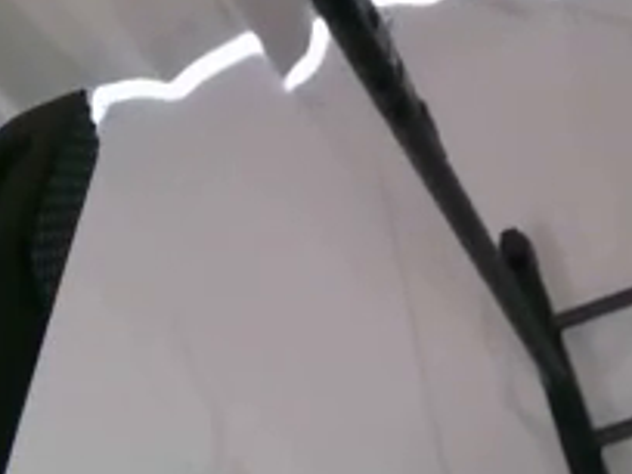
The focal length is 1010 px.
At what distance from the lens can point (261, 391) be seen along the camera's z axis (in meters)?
1.250

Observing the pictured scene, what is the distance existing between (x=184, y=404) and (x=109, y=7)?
0.559m

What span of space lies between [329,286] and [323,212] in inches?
4.33

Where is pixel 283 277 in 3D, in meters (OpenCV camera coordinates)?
(-0.038, 0.050, 1.314)

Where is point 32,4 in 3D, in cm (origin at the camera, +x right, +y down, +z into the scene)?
(-38.5, -32.0, 139.4)

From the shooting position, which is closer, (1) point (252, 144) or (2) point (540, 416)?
(2) point (540, 416)

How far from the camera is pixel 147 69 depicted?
152.2cm

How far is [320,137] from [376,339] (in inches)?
12.61

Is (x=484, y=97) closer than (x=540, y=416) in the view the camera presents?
No

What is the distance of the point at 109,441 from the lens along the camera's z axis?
1297 mm

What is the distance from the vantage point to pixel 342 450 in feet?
3.854

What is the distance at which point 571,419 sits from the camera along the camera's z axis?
3.477ft

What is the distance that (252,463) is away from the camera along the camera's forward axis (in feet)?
3.973

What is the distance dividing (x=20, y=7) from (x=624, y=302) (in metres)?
0.885

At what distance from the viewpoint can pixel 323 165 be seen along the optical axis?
1.376 meters

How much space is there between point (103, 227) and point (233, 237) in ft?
0.684

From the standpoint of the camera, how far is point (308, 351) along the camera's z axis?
1.253 metres

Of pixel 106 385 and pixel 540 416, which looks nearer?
pixel 540 416

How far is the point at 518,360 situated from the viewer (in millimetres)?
1142

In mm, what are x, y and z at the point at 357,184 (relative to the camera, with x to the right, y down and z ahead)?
(59, -71, 1342)

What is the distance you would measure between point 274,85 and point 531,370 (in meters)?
0.587
